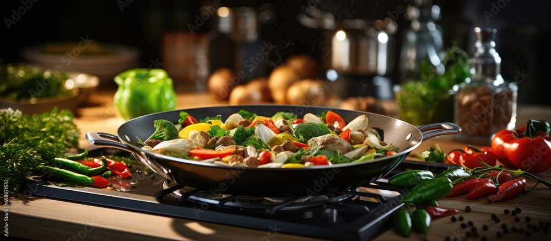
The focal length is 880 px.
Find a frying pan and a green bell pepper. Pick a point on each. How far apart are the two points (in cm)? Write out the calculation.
Frying pan: at (270, 176), depth ≈ 86.7 cm
Green bell pepper: at (144, 92), depth ≈ 137.9 cm
Difference across the image ≈ 22.5 cm
Depth difference = 137.9 − 86.7 = 51.2 cm
Straight-line distance = √(difference across the image² + depth difference²) = √(22.5² + 51.2²) = 55.9 cm
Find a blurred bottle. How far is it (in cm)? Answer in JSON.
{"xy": [485, 93], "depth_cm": 122.4}
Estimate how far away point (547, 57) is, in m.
1.656
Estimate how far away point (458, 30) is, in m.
1.731
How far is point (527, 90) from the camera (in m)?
1.721
